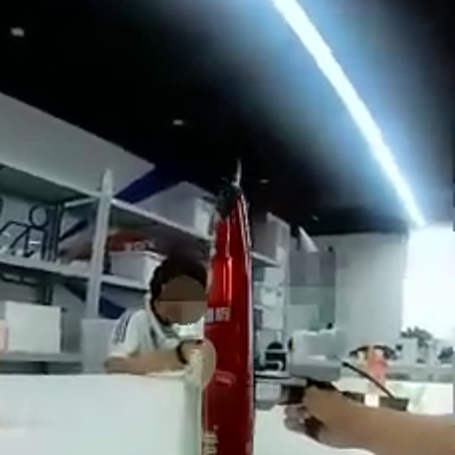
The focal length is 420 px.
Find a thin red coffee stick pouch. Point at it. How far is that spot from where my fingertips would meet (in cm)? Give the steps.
Where the fingertips would meet: at (230, 442), depth ≈ 12.4 cm
Thin red coffee stick pouch: at (228, 326), depth ≈ 10.2 cm
Forward = object depth - fingertip depth = 10.2 - 12.4 = -2.2 cm
Right of the fingertips ≈ 0.0 cm
Down from the fingertips ≈ -3.9 cm
Distance = √(forward² + right² + down²) = √((-2.2)² + 0.0² + (-3.9)²) = 4.5 cm
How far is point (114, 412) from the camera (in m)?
0.868
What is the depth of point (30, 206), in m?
2.926
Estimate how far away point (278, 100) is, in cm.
313.4
